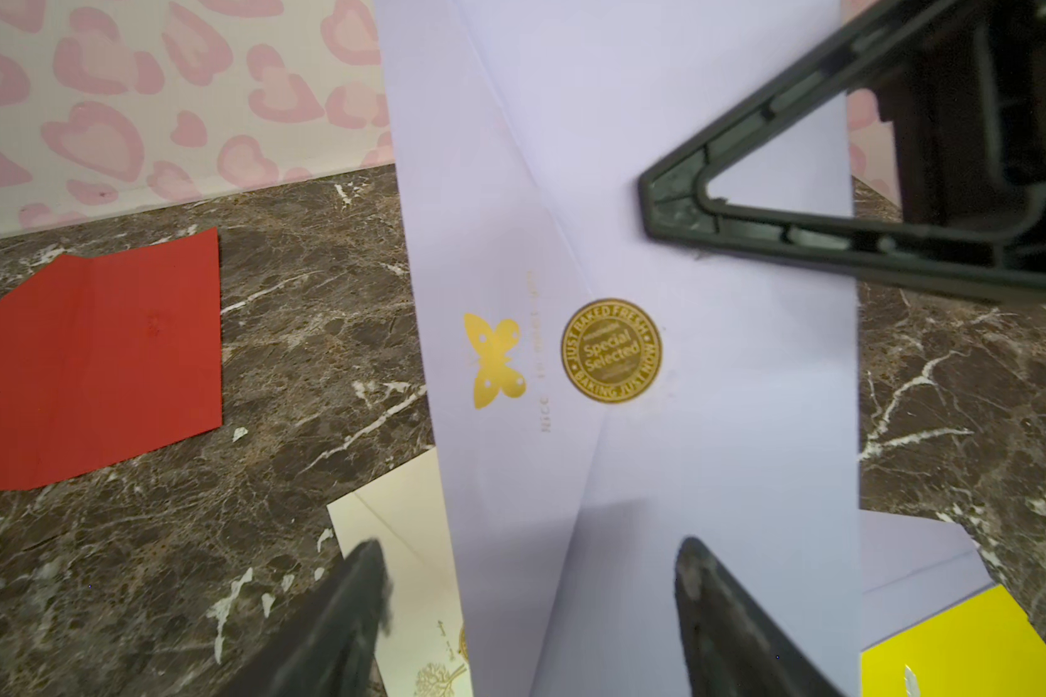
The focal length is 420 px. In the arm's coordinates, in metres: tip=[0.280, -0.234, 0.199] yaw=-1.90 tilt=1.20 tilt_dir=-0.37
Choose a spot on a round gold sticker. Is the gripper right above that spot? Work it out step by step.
Round gold sticker: at (610, 353)
Where the gripper would land: (522, 574)
Error right in the picture: about 0.017 m
Error up in the picture: about 0.036 m
Picture right, in the arm's axes = (cos(yaw), sin(yaw)) = (cos(-1.90), sin(-1.90)) = (-0.323, -0.946)
Picture up, in the arm's axes = (-sin(yaw), cos(yaw)) = (0.946, -0.323)
Move = error right * picture right + error up * picture up = 0.017 * (-0.323, -0.946) + 0.036 * (0.946, -0.323) = (0.029, -0.028) m
Goal = tip + move = (0.280, -0.234) + (0.029, -0.028) = (0.309, -0.262) m
Length of the move = sqrt(0.029^2 + (-0.028)^2) = 0.040 m
Lined up (within 0.02 m)? 0.040 >= 0.02, so no
